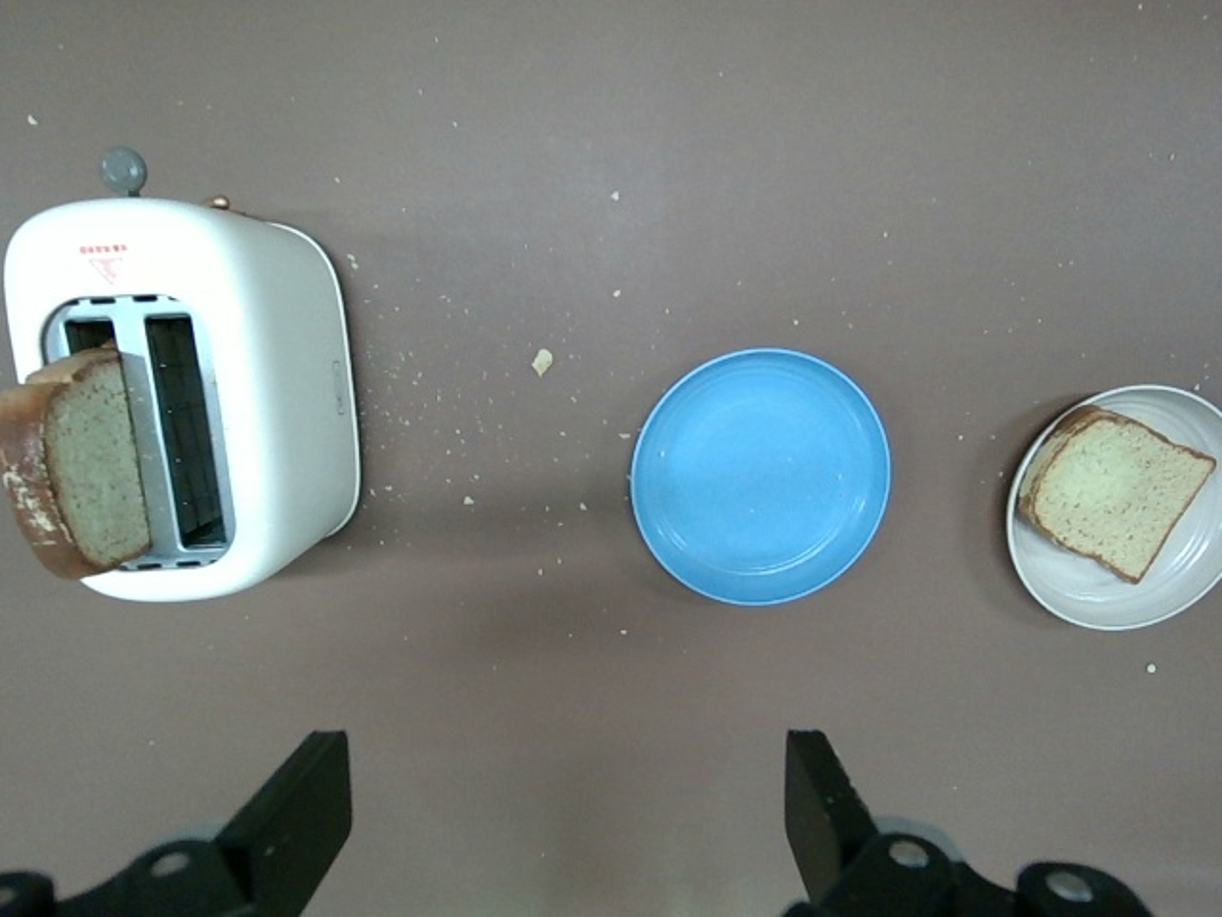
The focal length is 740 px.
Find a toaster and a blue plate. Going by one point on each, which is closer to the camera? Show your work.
Toaster: pixel (218, 304), depth ≈ 39.3 cm
Blue plate: pixel (760, 463), depth ≈ 58.0 cm
Compare the depths: 39.3 < 58.0
Closer: toaster
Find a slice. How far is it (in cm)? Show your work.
Pixel: (69, 459)
Opposite edges: (52, 364), (88, 574)
Size in pixels = √((88 − 52)² + (574 − 364)²) = 213 px
True size ≈ 10.5 cm
Depth = focal length × true size ÷ size in pixels = 740 × 10.5 ÷ 213 = 36.5 cm
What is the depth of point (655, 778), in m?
0.63
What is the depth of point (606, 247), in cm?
54.9
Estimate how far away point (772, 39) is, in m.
0.53
